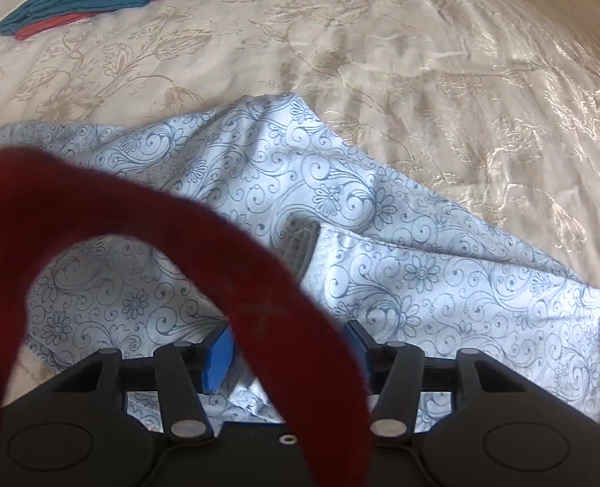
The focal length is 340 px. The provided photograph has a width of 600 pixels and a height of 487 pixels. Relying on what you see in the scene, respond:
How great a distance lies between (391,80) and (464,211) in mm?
143

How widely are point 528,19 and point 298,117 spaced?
0.639 m

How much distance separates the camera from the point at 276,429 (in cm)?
5.9

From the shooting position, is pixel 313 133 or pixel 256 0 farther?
pixel 256 0

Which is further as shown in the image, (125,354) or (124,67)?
(124,67)

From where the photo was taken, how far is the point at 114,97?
240 millimetres

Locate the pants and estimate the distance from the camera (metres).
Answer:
(401, 271), 0.171 metres

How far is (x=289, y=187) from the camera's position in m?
0.187

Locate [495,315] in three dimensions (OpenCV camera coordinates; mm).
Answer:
(108, 39, 163)

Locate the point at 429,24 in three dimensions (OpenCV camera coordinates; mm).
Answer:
(162, -273, 337)

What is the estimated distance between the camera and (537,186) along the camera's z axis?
0.734 ft

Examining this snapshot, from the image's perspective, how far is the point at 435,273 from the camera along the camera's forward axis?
0.561 ft

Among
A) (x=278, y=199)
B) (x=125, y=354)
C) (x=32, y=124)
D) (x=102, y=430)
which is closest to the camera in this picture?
(x=102, y=430)

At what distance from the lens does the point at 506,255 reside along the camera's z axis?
18.3cm

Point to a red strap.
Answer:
[195,271]

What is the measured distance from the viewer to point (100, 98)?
0.788 feet

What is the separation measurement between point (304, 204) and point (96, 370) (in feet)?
0.452

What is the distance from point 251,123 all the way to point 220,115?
0.029 metres

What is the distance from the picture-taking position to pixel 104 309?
160 millimetres
